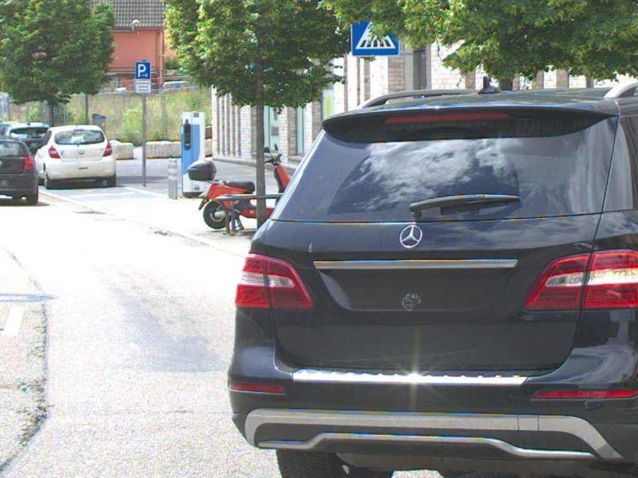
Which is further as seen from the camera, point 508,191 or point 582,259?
point 508,191

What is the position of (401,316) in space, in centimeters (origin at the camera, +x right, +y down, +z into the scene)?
(30, 28, 829)

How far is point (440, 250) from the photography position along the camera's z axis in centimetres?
810

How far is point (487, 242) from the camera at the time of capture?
8061 mm

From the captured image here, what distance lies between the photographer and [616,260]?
7.97 metres

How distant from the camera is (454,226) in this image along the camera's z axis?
26.9ft

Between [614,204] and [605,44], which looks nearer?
[614,204]

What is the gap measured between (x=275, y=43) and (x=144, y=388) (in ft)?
64.5

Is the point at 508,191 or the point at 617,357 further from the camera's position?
the point at 508,191

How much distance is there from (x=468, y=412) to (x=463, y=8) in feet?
39.9

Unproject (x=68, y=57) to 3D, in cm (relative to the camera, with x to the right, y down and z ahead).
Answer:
(-662, -477, 6019)

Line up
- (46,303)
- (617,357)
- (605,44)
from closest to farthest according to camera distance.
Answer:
(617,357) < (605,44) < (46,303)

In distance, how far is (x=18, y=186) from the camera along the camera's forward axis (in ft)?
151

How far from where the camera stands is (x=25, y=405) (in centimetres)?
1356

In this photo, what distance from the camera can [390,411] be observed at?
8.14 meters

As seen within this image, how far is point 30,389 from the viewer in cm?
1438

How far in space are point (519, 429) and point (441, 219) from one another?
0.80 m

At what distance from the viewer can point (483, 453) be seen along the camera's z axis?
26.1 feet

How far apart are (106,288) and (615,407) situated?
628 inches

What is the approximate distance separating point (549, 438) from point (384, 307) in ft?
2.76

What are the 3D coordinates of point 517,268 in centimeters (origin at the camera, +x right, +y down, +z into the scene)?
(70, 10, 801)

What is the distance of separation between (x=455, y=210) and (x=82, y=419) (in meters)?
5.48

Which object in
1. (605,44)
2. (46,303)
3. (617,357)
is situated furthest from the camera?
(46,303)
